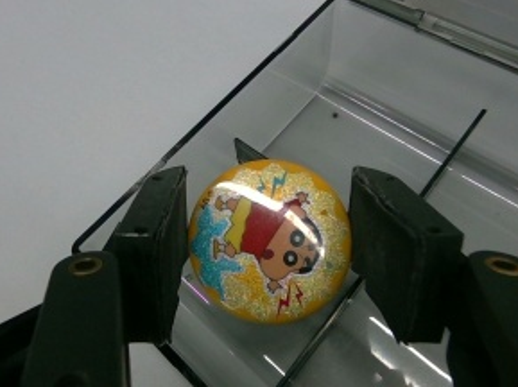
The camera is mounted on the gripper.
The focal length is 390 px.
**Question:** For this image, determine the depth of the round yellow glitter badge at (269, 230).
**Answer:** Depth: 9.0 cm.

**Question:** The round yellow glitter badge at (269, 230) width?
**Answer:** About 3.8 cm.

